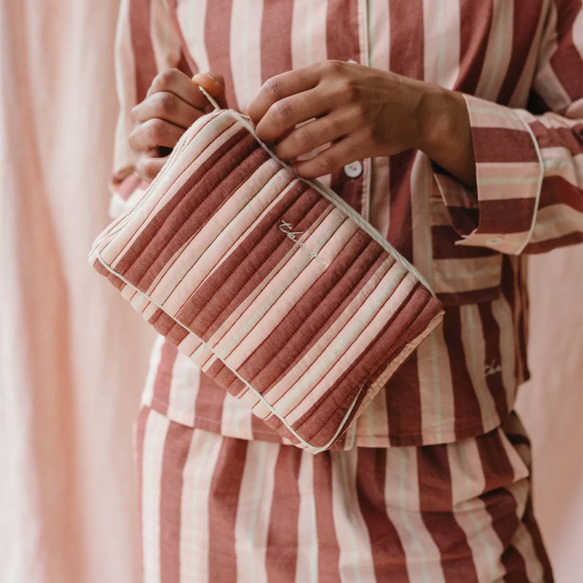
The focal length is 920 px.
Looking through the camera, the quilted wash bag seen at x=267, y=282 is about 68 centimetres away.
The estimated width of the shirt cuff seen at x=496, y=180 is 11 centimetres.
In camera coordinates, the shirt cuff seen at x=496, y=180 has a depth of 71 centimetres.
